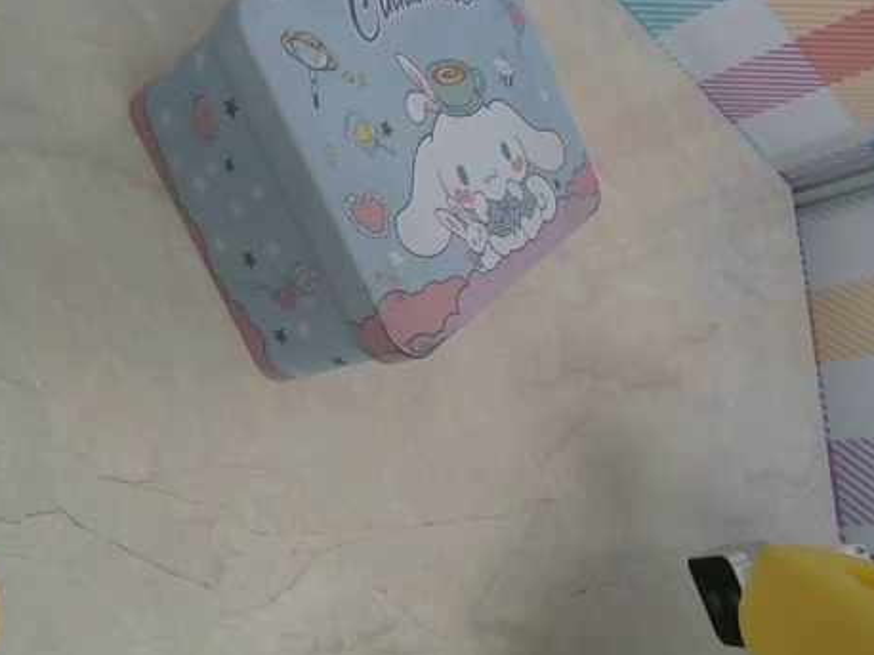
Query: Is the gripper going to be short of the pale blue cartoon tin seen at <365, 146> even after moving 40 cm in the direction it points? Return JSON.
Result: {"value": false}
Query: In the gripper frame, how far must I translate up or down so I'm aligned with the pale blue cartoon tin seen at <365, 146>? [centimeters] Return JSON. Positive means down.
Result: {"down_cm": -1.0}
